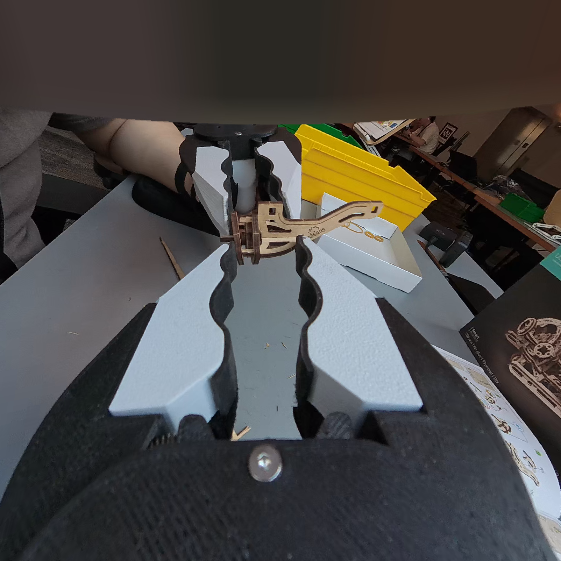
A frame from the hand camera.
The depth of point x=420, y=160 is 333.9 centimeters.
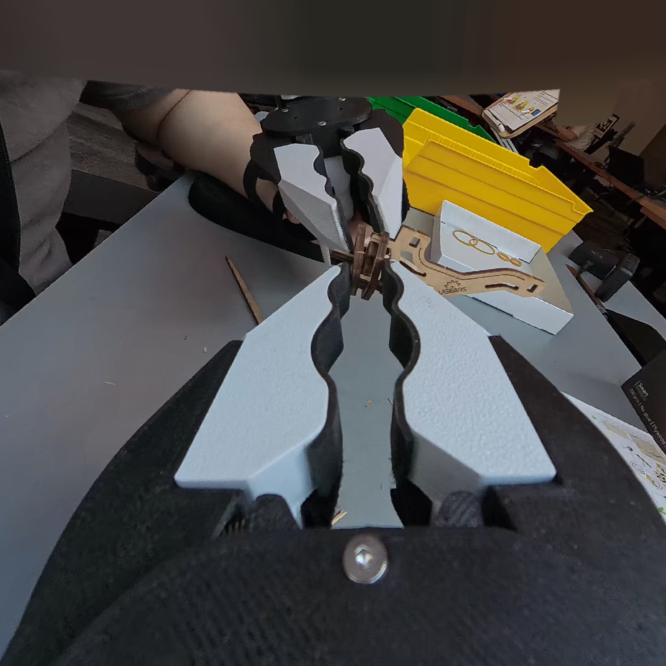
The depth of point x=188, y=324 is 26.4 centimeters.
